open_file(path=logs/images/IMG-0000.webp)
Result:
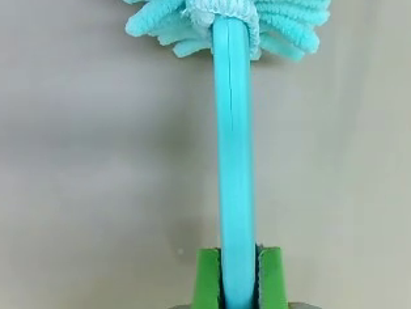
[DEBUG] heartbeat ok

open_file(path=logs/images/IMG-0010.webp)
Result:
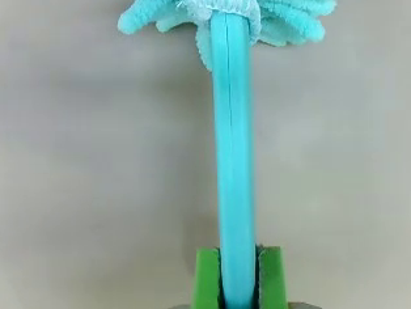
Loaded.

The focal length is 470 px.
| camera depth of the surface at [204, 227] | 19.7 cm |
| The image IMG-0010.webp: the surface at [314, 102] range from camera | 19.4 cm |
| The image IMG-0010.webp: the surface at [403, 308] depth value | 20.9 cm |
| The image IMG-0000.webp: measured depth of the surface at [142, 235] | 20.6 cm |
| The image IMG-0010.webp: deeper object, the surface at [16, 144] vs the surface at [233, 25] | The surface at [16, 144] |
